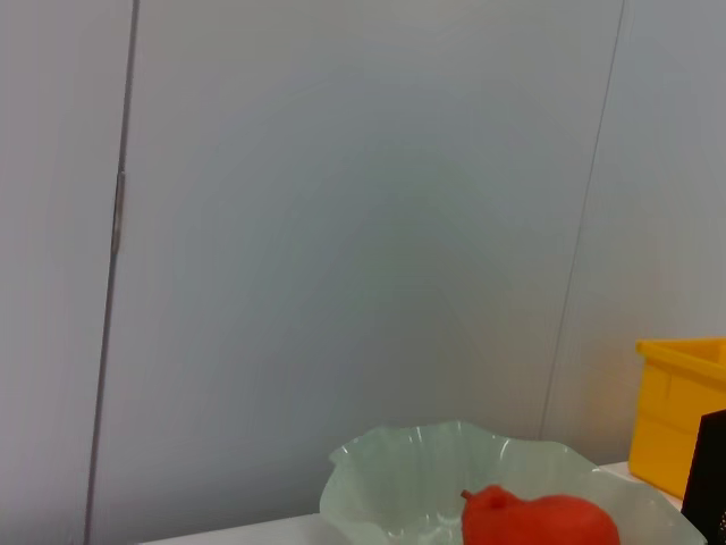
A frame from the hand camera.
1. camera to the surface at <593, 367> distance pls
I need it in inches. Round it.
26 inches.
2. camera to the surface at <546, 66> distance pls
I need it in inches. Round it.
22 inches.
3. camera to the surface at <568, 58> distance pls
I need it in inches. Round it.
22 inches.
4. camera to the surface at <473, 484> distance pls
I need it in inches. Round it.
19 inches.
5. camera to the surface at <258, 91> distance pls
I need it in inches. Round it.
17 inches.
